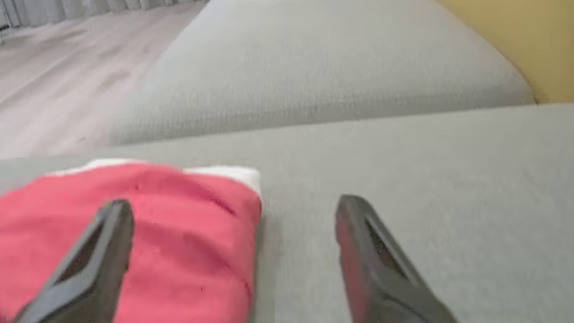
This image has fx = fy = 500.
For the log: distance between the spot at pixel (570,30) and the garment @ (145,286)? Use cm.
The distance is about 58.1cm.
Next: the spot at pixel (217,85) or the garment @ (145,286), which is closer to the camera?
The garment @ (145,286) is in front.
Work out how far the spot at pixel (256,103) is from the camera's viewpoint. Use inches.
Its depth is about 25.1in.
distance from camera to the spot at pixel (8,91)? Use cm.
Its depth is about 215.3cm.
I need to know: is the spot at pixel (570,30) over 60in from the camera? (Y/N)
N.
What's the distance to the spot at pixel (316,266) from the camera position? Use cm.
It's about 27.5cm away.
